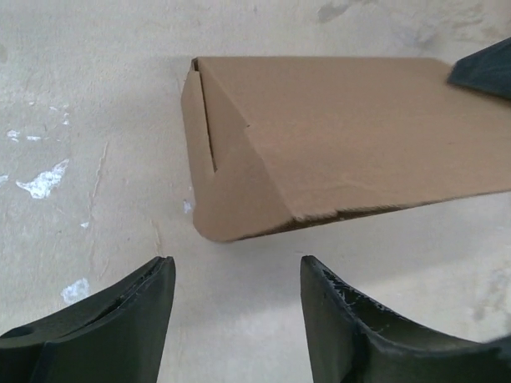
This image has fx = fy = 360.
Give the straight-line distance between the plain brown cardboard paper box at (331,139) and the tool tip. [inches]
I'd put it at 2.5 inches.
